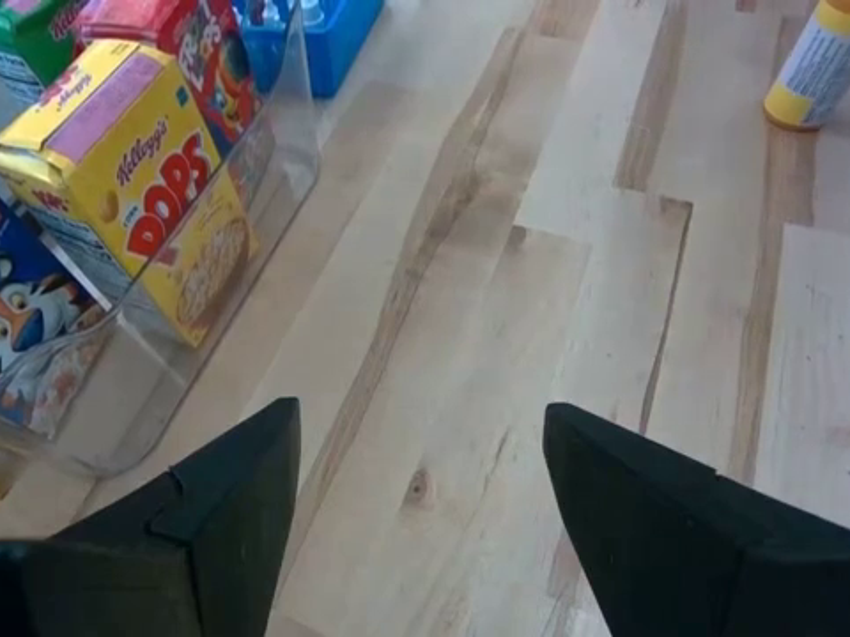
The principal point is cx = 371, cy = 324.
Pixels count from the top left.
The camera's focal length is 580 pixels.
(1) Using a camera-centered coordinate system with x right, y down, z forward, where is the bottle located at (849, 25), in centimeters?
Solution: (23.2, -14.5, 27.6)
